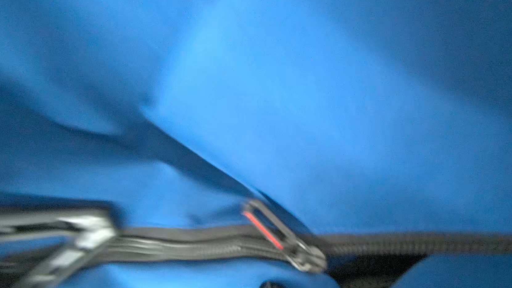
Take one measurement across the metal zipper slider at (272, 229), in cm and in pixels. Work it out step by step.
True size ≈ 4.1 cm
Opposite edges: (244, 206), (322, 271)
Size in the image = √((322 − 244)² + (271 − 206)²) = 102 px
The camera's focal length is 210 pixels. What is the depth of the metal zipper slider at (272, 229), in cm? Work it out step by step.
Depth = focal length × true size ÷ size in the image = 210 × 4.1 ÷ 102 = 8.4 cm
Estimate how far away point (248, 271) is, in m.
0.090
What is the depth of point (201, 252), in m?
0.093
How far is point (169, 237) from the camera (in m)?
0.092
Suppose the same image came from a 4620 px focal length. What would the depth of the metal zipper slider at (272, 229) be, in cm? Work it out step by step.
Depth = focal length × true size ÷ size in the image = 4620 × 4.1 ÷ 102 = 185.7 cm
